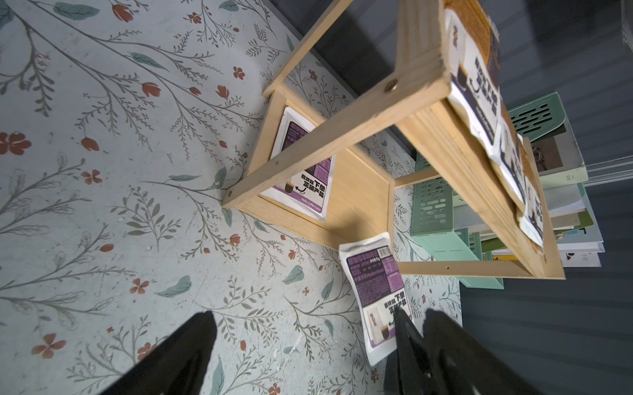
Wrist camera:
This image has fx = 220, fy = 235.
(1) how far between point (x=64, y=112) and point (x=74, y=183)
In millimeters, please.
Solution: That's roughly 56 millimeters.
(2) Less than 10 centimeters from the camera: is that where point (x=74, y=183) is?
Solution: No.
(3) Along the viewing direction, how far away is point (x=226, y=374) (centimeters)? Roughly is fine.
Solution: About 21 centimeters from the camera.
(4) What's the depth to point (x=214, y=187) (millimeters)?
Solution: Maybe 242 millimeters.
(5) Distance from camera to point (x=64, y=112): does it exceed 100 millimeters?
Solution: Yes.
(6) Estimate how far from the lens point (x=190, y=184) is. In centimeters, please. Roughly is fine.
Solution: That's 23 centimeters.
